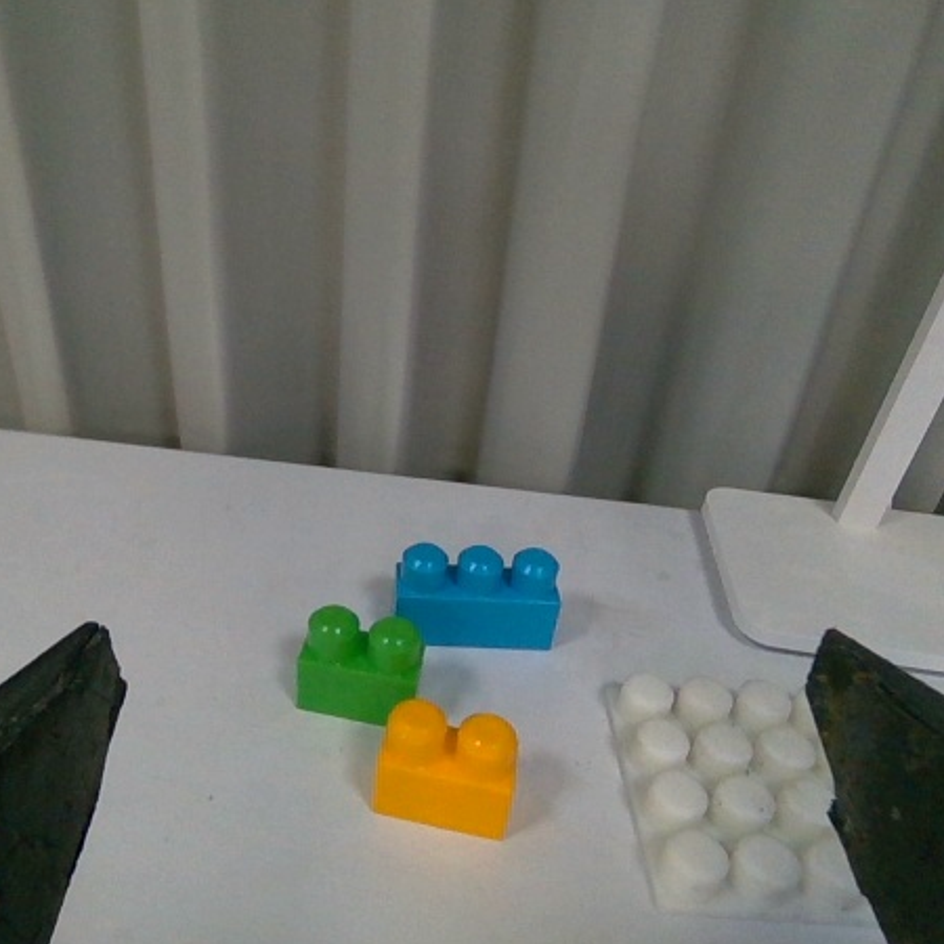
- For my lab report, what is the width of the yellow block?
- approx. 6.2cm
